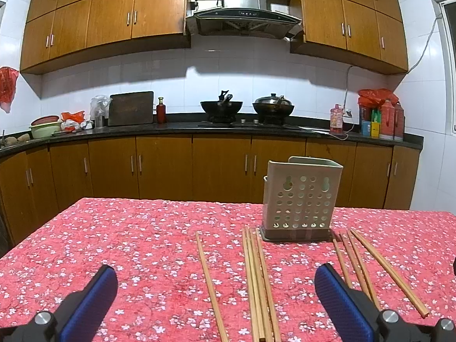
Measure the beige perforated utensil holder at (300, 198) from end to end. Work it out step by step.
True size ≈ 15.6 cm
Edges: (298, 241), (305, 156)
Size in the image = √((305 − 298)² + (241 − 156)²) = 85 px
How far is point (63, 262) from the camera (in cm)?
31.9
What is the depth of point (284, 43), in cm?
173.5
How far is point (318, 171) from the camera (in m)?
0.367
